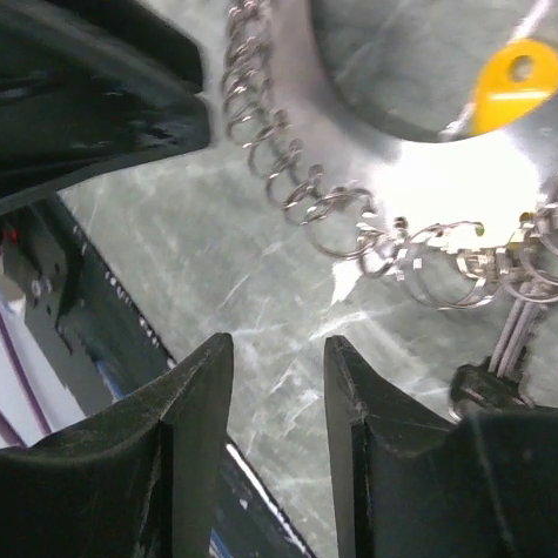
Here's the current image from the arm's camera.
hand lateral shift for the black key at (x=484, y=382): Right: 5.9 cm.
